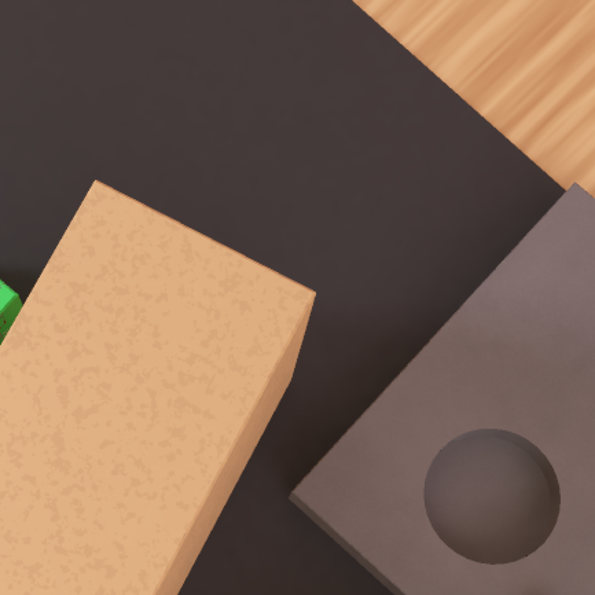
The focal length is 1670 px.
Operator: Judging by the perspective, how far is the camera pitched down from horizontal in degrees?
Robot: 75°.
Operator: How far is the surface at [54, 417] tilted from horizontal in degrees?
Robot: 0°.
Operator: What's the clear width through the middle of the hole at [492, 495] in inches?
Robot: 2.0 in.
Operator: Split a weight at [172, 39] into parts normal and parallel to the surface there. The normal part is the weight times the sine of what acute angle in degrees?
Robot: 90°.
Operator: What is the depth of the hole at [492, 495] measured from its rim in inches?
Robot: 0.7 in.
